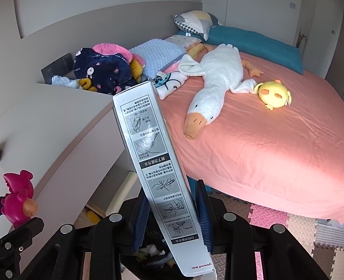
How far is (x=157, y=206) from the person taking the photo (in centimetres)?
9.6

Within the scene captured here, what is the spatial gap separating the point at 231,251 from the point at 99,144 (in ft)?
1.226

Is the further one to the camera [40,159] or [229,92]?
[229,92]

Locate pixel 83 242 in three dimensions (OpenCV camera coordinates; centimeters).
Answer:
(-4.3, 4.9, 6.0)

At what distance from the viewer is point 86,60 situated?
594mm

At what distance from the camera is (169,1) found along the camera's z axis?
120.3 cm

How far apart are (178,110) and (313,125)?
816mm

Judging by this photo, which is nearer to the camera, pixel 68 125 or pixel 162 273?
pixel 68 125

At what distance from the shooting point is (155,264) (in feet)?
2.130

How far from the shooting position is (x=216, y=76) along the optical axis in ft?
2.640

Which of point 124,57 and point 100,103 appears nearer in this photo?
point 100,103

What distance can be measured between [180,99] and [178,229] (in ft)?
2.497

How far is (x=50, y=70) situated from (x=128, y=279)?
3.583 feet

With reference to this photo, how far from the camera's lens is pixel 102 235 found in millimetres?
62

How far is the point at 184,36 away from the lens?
1412 millimetres

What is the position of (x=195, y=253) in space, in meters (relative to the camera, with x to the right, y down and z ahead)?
(0.016, 0.078, 0.095)

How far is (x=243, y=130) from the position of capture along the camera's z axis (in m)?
0.693
